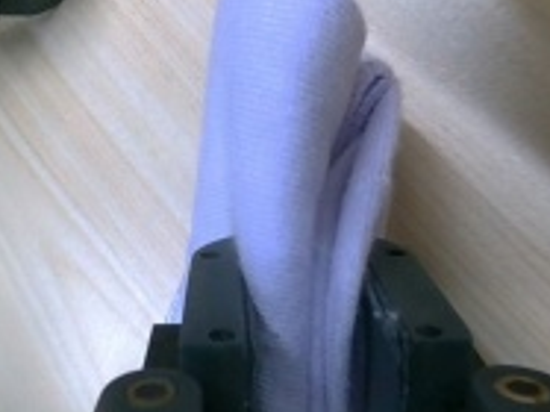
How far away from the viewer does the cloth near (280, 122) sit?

~8.9 centimeters

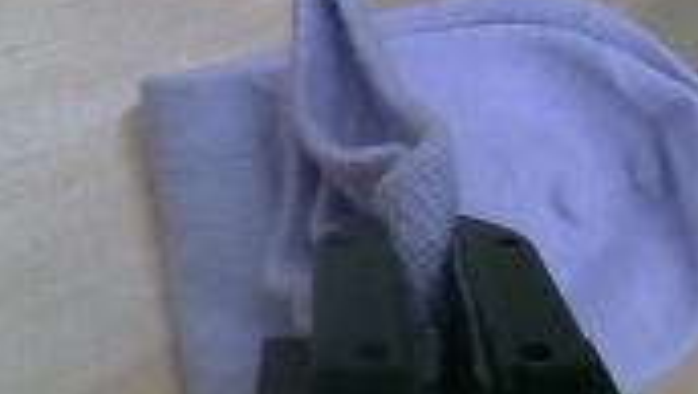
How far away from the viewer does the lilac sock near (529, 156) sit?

~17.5 centimeters

